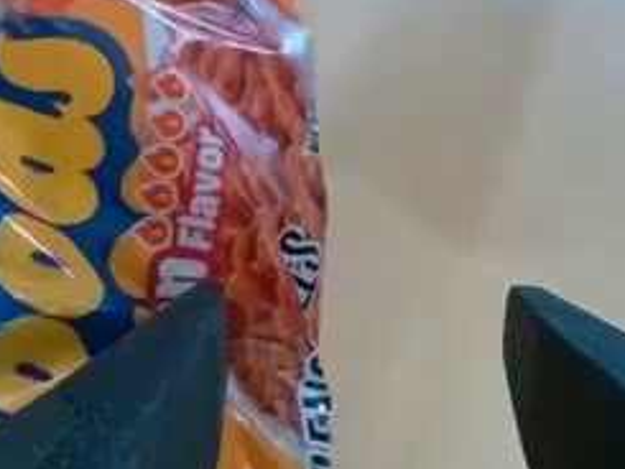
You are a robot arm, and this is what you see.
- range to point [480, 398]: 16.8 centimeters
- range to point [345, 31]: 17.1 centimeters
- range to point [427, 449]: 16.0 centimeters
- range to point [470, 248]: 17.5 centimeters
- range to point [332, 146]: 16.3 centimeters
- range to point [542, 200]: 18.9 centimeters
